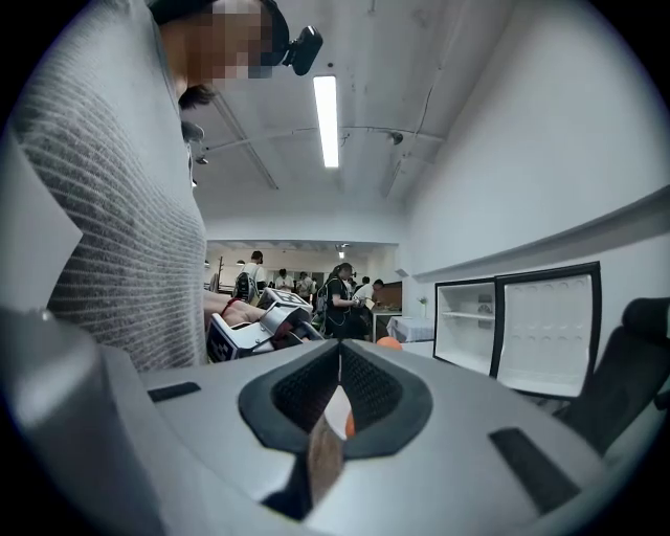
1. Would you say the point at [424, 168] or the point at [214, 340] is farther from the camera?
Seen from the camera, of the point at [424, 168] and the point at [214, 340] the further one is the point at [424, 168].
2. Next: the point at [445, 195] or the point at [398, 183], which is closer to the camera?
Of the point at [398, 183] and the point at [445, 195], the one nearer the lens is the point at [445, 195].
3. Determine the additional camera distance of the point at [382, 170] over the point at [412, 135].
Relative to the camera, the point at [382, 170] is deeper than the point at [412, 135] by 1.06 m.
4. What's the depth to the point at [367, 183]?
From the look of it, the point at [367, 183] is 3.06 m from the camera.
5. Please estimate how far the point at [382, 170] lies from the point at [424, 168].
The point at [424, 168] lies at a distance from the point at [382, 170] of about 0.75 m.
